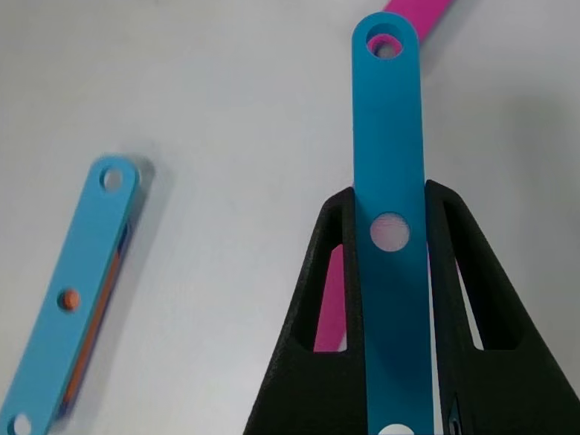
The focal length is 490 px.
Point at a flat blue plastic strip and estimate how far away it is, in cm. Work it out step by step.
Pixel: (388, 173)
Endpoints: (380, 12), (403, 424)
Apparent size = √((403 - 380)² + (424 - 12)²) = 413 px
Real size ≈ 10.5 cm
Depth = focal length × real size / apparent size = 490 × 10.5 / 413 = 12.5 cm
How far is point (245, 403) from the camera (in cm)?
18.9
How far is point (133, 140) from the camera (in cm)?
20.5
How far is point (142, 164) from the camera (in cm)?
20.4
